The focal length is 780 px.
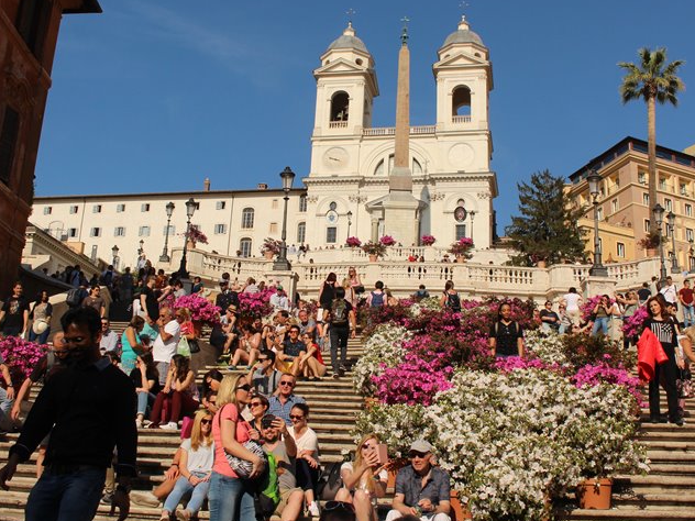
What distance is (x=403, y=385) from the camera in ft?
41.9

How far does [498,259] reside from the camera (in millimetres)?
58721

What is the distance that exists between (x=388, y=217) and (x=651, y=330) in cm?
3960

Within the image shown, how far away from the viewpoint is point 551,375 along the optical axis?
11330 millimetres

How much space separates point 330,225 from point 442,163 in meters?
12.6

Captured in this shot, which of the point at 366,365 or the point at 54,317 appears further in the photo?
the point at 54,317

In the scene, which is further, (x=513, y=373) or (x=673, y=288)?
(x=673, y=288)

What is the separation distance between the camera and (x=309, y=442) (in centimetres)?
947

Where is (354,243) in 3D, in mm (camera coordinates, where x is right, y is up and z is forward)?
(398, 928, 42332)

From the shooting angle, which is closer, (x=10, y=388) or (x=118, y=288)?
(x=10, y=388)

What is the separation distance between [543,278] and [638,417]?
76.6 ft

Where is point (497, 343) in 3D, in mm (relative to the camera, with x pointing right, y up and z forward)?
(2672, -1473, 13947)

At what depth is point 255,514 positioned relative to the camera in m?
6.62

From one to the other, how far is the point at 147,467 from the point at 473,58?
73595 mm

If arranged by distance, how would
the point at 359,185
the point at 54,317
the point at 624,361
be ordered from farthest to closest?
the point at 359,185
the point at 54,317
the point at 624,361

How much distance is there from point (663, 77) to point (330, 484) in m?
43.9

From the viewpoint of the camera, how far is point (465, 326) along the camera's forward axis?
1740cm

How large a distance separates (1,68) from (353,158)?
58.3 metres

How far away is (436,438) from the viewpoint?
9.86 m

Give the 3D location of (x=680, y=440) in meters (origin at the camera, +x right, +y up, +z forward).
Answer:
(4.86, -2.62, 11.46)

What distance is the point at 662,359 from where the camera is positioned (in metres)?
12.0

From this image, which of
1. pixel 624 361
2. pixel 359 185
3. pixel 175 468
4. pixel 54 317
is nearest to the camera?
pixel 175 468

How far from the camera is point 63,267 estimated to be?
184ft
